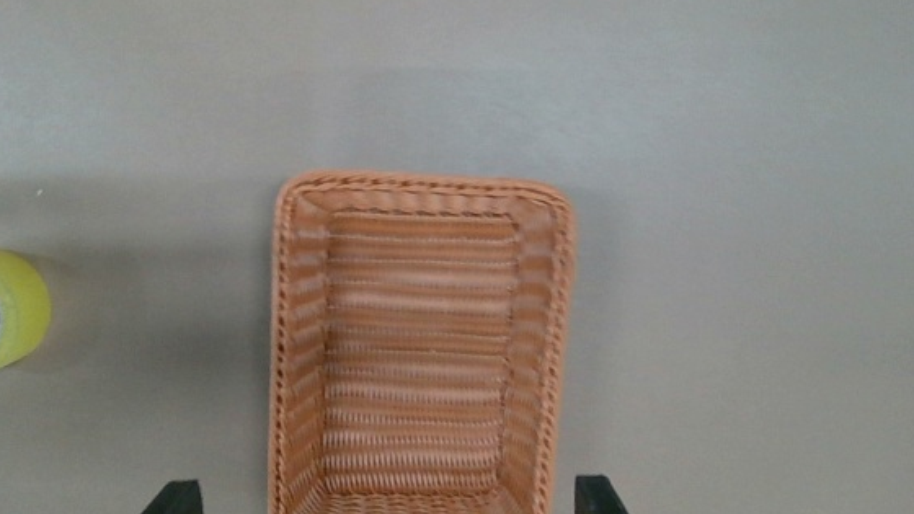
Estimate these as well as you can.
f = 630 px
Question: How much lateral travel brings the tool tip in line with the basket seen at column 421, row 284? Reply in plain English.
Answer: It comes to 0.006 m to the right.

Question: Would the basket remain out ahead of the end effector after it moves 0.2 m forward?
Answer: Yep

